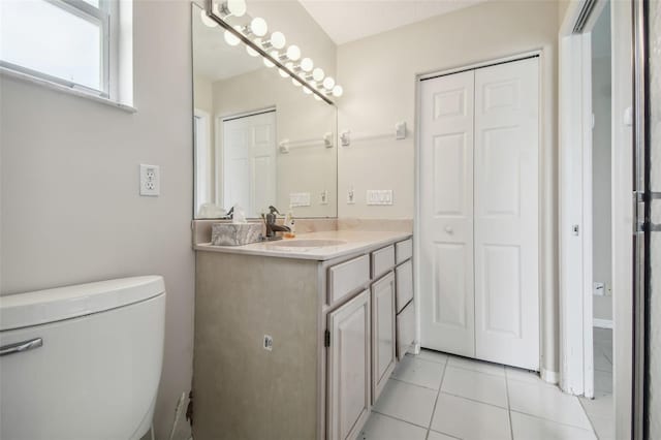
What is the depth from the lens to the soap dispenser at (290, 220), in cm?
163.0
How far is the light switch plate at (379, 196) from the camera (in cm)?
213.3
